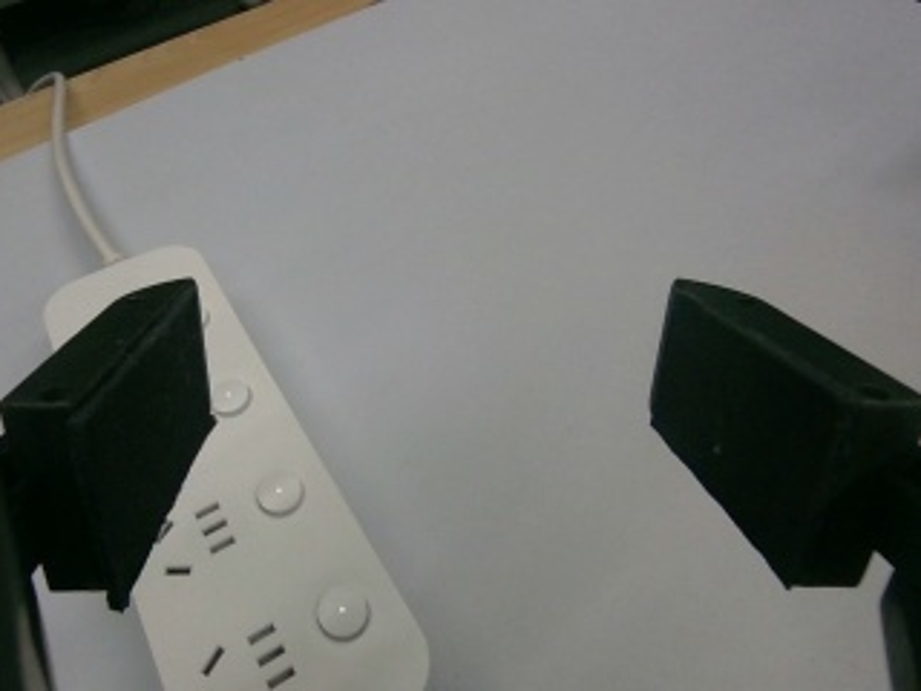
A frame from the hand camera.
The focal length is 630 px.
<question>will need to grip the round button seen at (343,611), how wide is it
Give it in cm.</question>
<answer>1.4 cm.</answer>
